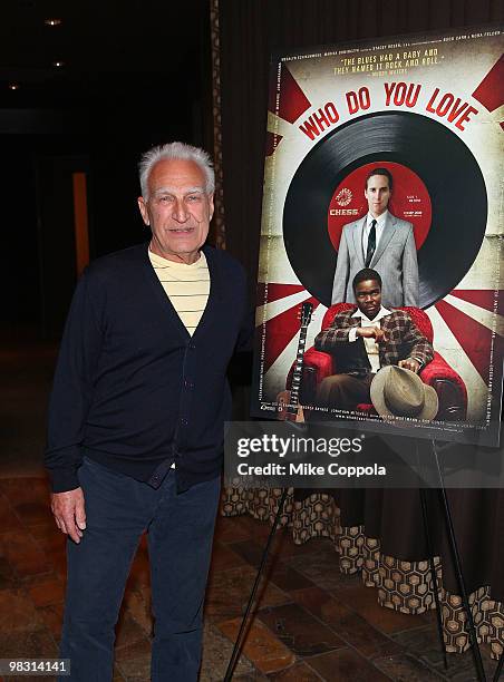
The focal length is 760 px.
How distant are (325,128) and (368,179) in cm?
20

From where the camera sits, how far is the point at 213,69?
3387 millimetres

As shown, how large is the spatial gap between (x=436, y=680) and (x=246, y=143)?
2.22 metres

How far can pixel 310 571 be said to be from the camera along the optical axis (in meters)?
2.97

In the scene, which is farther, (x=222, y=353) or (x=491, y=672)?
(x=491, y=672)

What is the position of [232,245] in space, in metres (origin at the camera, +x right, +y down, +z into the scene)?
(-0.09, -0.43, 3.44)

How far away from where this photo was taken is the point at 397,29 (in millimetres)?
2512

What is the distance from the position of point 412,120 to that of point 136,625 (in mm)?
1801

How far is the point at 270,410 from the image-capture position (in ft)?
7.14

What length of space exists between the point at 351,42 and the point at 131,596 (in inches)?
77.8

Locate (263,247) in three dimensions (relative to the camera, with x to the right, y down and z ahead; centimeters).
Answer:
(3, -27, 221)

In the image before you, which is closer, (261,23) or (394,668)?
(394,668)

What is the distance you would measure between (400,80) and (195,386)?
37.4 inches

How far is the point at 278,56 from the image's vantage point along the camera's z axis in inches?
84.7

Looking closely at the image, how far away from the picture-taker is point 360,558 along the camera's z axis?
9.59ft

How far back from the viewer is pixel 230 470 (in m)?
3.53

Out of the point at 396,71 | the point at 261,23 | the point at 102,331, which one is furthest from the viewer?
the point at 261,23

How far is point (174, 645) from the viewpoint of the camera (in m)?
1.86

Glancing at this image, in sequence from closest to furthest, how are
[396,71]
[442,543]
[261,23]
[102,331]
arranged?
[102,331]
[396,71]
[442,543]
[261,23]

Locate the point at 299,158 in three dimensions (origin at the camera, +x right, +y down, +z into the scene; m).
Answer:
(0.13, -0.51, 2.14)

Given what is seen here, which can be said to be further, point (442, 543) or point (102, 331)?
point (442, 543)

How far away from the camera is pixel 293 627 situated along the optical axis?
2.52 metres

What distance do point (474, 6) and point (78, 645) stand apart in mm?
2045
